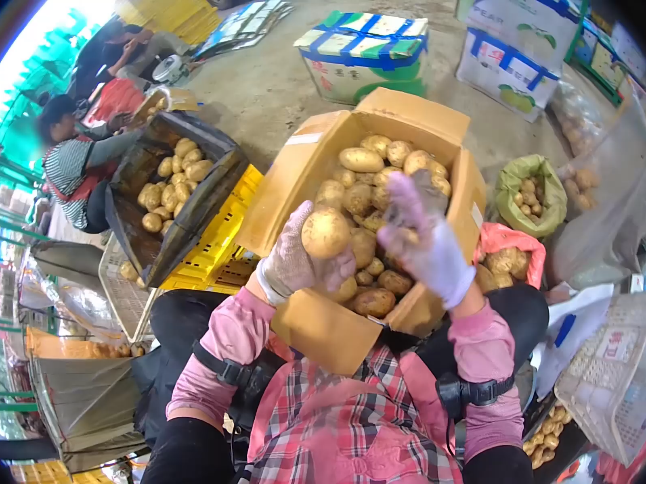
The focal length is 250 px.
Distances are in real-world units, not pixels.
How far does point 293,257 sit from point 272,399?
29.0 centimetres

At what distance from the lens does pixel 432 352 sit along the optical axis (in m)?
0.39

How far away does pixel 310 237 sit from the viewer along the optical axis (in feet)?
0.93

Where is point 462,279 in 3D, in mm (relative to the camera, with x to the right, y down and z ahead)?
(161, 41, 252)

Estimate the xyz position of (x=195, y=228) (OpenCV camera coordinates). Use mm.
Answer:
(-311, -37, 550)

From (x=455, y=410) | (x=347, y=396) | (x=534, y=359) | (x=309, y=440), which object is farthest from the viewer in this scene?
(x=534, y=359)

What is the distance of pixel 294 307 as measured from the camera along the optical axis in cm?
47.9

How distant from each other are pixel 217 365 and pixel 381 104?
0.66 metres

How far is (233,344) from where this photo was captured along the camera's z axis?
0.31 m

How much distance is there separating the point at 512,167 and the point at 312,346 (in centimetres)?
74.3

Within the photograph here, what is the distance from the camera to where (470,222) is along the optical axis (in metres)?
0.47

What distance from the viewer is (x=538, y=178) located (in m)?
0.60

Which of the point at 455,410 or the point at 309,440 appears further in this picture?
the point at 455,410

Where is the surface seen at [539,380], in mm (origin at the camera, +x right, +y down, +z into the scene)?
(668, 403, 444)

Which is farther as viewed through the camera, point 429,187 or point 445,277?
point 429,187

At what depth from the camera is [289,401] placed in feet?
1.29

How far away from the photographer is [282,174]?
1.934 ft

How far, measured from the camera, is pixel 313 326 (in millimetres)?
465

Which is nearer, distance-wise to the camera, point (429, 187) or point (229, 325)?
point (229, 325)

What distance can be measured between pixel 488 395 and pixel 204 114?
1762 millimetres

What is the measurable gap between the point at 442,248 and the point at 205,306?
424mm

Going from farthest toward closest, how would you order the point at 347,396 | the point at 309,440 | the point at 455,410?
1. the point at 347,396
2. the point at 455,410
3. the point at 309,440

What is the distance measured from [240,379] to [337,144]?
0.57 m
